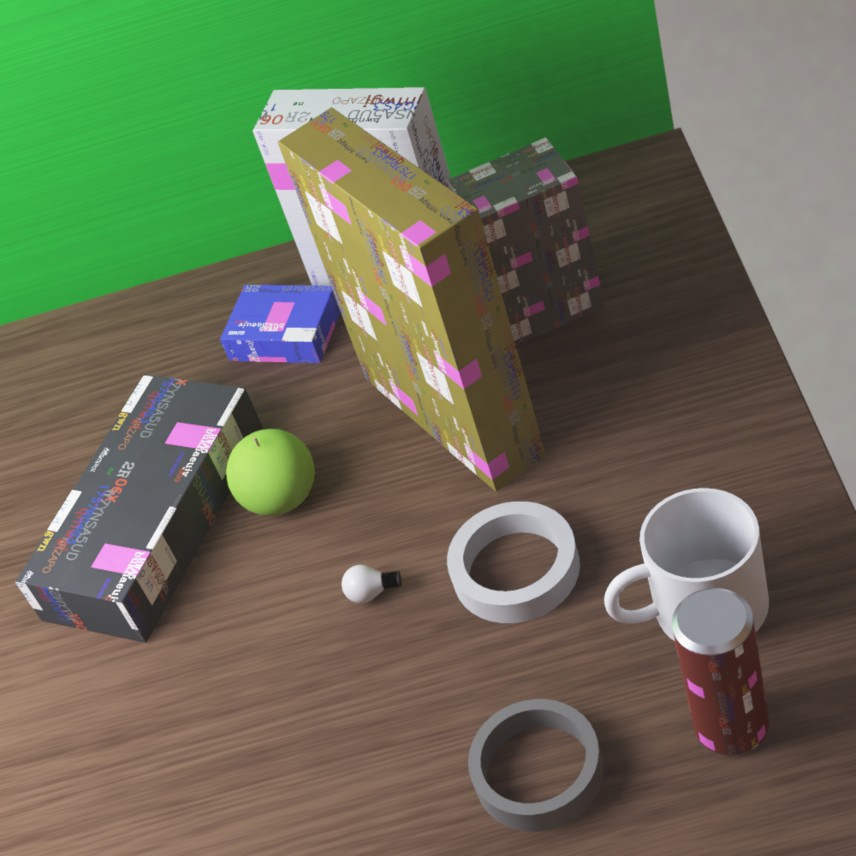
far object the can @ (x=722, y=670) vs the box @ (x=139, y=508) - the box
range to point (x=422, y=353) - 1.3 metres
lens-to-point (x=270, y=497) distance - 1.4 metres
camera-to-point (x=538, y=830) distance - 1.2 metres
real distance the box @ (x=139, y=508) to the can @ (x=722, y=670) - 0.5 metres
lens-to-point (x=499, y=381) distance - 1.3 metres
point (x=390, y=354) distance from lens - 1.4 metres
